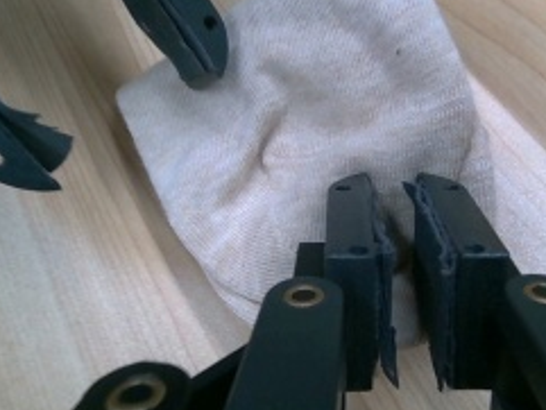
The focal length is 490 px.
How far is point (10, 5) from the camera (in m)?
0.168
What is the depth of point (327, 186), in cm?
9.5
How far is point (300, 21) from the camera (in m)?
0.099
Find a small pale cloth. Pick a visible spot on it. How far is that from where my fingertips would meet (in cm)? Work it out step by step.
Where the fingertips would meet: at (389, 209), depth ≈ 11.2 cm
Small pale cloth: at (338, 100), depth ≈ 9.8 cm
Ahead = object depth − fingertip depth = 9.8 − 11.2 = -1.4 cm
Right of the fingertips ≈ -1.1 cm
Down from the fingertips ≈ -2.2 cm
Total distance = √(ahead² + right² + down²) = √((-1.4)² + (-1.1)² + (-2.2)²) = 2.8 cm
